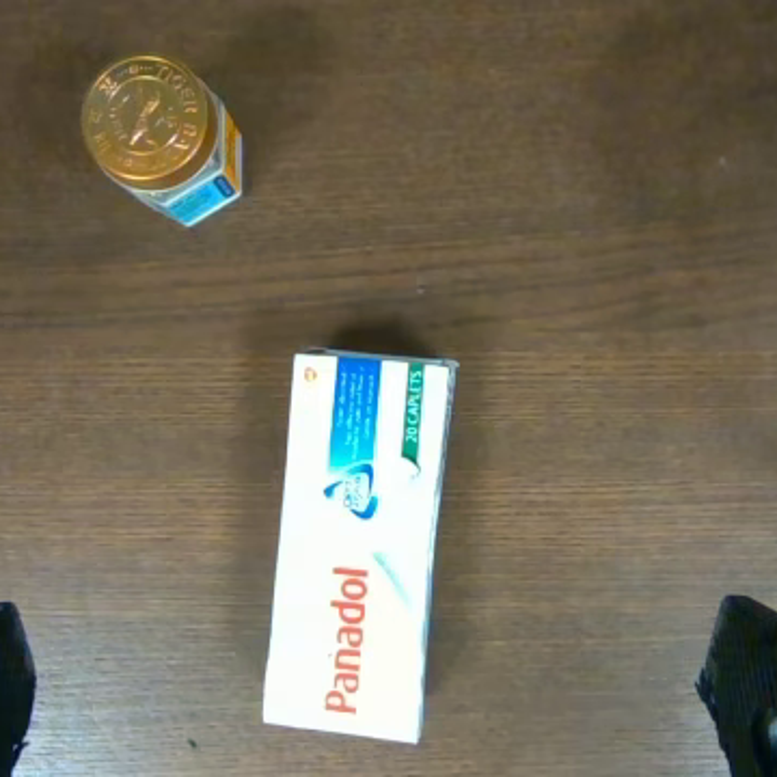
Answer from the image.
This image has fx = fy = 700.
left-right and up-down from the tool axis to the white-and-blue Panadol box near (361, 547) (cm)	0.4 left, 6.9 down
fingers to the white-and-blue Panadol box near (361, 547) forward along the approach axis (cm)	10.6
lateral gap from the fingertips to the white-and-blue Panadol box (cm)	0.4 left
